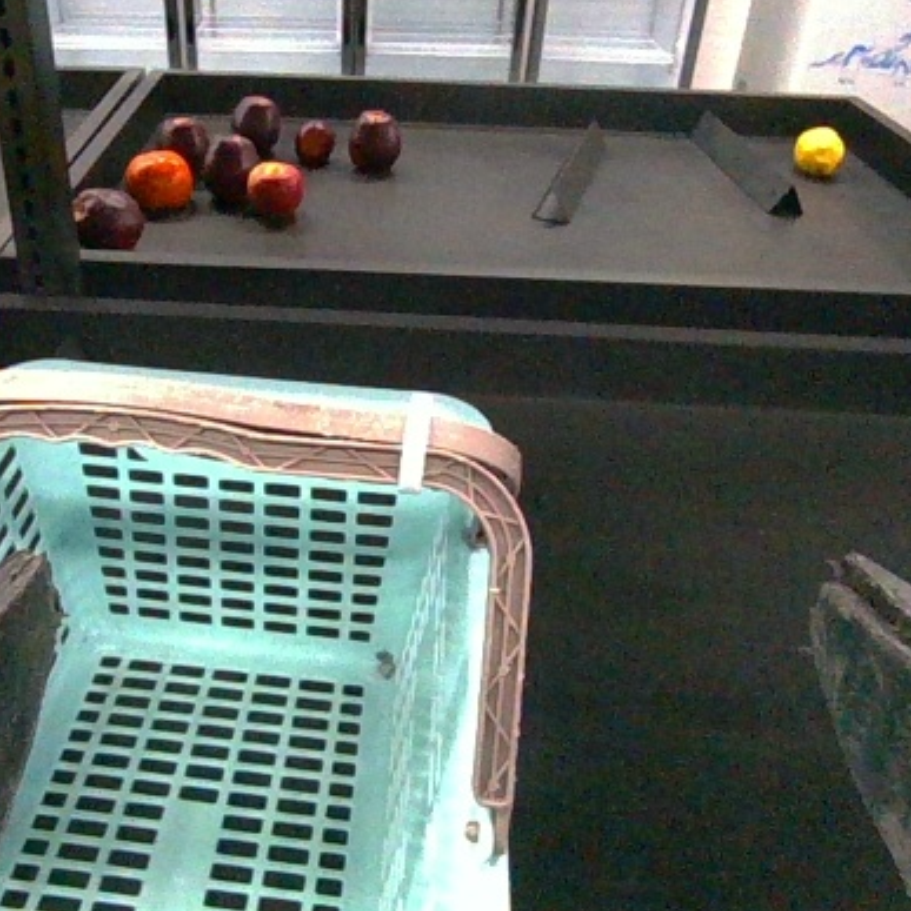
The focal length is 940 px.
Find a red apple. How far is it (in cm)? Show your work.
Position in the image: (276, 184)
Edge pixels: (276, 163), (276, 222)
Size in the image = 222 - 163 = 59 px
True size ≈ 7.5 cm
Distance = focal length * true size / size in the image = 940 * 7.5 / 59 = 119.5 cm
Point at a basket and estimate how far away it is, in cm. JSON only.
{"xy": [276, 742], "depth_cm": 54.7}
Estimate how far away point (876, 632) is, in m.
0.091
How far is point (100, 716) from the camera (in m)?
0.556
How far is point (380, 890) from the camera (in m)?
0.468
